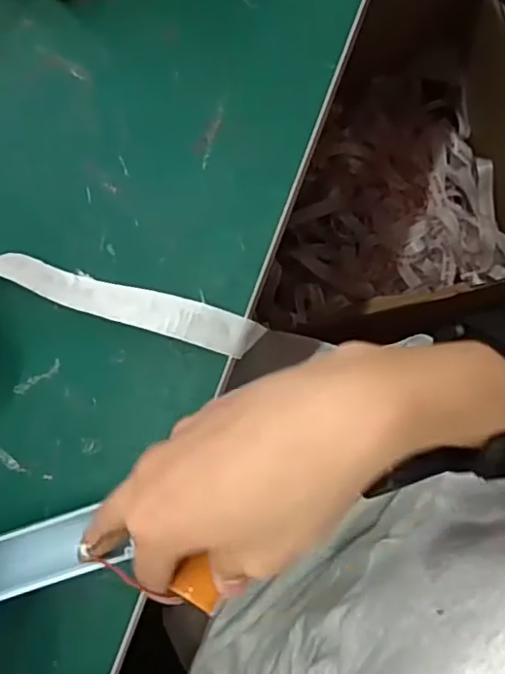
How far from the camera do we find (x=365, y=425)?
0.617 ft

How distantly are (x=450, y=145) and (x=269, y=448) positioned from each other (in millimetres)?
777

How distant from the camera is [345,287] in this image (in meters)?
0.85

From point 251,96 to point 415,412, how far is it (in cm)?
18.6

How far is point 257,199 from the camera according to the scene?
0.980 ft

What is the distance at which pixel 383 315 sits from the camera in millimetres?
697

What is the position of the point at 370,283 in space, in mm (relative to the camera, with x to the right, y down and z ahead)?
(159, -72, 850)

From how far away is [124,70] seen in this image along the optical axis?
30.6 cm

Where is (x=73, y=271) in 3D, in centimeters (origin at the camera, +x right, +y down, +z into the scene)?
(-8.8, -3.2, 30.4)

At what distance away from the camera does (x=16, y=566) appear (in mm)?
305

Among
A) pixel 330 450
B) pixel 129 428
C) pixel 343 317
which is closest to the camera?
pixel 330 450

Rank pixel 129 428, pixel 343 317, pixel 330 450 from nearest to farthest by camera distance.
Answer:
pixel 330 450 < pixel 129 428 < pixel 343 317

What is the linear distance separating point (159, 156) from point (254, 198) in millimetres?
52

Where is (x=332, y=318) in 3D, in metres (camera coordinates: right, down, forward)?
(0.104, -0.024, 0.821)

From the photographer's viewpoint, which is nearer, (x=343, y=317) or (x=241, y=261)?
(x=241, y=261)

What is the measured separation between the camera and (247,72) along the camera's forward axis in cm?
30.3

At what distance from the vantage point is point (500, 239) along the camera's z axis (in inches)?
33.36

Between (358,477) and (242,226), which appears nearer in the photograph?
(358,477)

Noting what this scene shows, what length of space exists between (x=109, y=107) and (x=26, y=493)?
0.19 m

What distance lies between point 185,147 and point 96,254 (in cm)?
6.7

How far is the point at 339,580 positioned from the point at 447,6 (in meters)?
0.65

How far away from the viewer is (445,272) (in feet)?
2.81

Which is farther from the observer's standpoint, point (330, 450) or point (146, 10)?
point (146, 10)
